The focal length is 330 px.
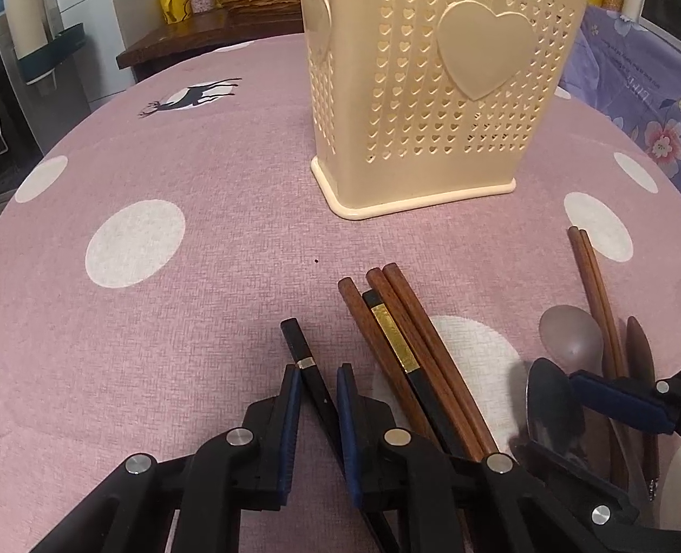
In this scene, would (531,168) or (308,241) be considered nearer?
(308,241)

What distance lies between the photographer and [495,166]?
0.585ft

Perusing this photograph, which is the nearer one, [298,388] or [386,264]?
[298,388]

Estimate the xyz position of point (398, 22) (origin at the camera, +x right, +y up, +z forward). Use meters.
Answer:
(0.023, 0.092, 0.093)

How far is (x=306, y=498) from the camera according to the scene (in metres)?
0.100

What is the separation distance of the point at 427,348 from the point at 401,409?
1.09 inches

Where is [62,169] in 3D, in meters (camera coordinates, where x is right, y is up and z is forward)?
(-0.258, 0.106, 0.219)

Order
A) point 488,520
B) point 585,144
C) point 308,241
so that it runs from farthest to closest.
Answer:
point 585,144, point 308,241, point 488,520

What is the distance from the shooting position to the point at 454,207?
187mm

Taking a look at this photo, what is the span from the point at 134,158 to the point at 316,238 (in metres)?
0.177

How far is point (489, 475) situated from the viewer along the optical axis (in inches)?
2.40

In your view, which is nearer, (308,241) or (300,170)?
(308,241)

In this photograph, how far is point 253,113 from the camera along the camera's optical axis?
9.81 inches

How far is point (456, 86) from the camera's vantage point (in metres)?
0.124

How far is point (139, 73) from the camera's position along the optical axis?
591 millimetres

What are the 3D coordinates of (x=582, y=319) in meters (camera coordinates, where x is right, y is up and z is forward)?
(0.133, -0.021, 0.145)

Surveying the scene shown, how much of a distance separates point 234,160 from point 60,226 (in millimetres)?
140

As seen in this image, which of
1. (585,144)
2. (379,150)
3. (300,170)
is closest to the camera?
(379,150)

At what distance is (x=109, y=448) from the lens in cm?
10.1

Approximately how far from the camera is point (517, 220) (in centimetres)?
18.5

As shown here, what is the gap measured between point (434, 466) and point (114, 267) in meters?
0.181

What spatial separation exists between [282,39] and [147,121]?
0.267 metres

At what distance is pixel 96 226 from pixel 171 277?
0.085 m
